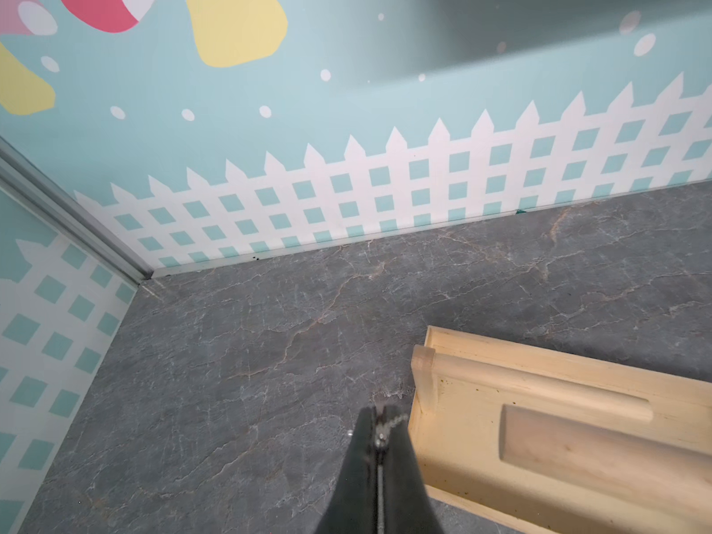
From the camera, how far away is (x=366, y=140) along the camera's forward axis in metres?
0.409

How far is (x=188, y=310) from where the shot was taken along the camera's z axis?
1.624 ft

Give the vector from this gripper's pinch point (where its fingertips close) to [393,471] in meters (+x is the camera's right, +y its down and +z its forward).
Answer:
(0.002, -0.004, -0.028)

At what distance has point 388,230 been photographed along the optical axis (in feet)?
1.738

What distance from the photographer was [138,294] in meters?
0.540

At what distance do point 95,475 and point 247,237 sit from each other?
1.127 ft

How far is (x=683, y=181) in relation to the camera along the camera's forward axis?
1.489ft

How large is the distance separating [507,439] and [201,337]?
45.6cm

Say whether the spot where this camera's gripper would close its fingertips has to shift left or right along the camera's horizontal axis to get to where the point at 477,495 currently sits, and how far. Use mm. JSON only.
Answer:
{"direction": "right", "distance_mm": 110}

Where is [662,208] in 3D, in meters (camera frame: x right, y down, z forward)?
(0.457, -0.082, 0.411)

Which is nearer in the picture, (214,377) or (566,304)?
(566,304)

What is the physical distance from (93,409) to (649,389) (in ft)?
2.183

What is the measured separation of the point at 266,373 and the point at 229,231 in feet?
0.819

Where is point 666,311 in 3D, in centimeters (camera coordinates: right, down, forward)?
(37.2, 5.0, 33.2)

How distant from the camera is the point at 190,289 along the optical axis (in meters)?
0.522

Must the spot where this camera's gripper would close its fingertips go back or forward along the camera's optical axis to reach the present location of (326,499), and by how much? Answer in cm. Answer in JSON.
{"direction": "forward", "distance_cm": 21.4}

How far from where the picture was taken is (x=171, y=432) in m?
0.386

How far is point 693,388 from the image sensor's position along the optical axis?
0.261 meters

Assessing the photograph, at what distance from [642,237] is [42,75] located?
778 mm

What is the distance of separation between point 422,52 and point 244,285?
0.401m

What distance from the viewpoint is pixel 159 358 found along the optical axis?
453 millimetres

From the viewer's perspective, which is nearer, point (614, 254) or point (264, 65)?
point (264, 65)

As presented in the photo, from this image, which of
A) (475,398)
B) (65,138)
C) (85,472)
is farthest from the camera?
(65,138)

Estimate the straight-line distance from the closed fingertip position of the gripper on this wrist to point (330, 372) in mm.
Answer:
301

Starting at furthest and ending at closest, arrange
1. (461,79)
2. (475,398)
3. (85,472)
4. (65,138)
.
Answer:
(65,138)
(85,472)
(461,79)
(475,398)

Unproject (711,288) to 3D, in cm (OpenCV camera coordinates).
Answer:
(43.4, 2.5, 33.5)
